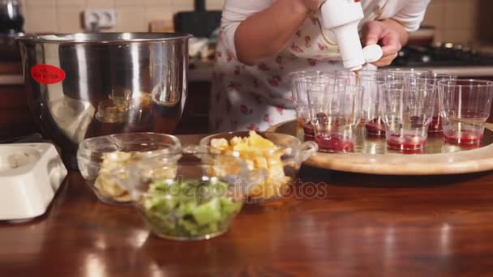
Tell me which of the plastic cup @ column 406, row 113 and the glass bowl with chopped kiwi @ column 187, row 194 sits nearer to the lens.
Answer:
The closer one is the glass bowl with chopped kiwi.
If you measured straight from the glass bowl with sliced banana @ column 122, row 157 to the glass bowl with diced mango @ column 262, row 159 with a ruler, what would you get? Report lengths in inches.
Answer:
Looks like 6.4 inches.
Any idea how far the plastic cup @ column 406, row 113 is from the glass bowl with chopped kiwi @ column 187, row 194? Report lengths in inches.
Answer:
About 15.0 inches.
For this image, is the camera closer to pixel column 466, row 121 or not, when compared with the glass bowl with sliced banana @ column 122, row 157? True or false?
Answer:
false
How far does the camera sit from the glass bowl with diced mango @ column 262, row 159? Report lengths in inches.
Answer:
Around 41.4 inches.
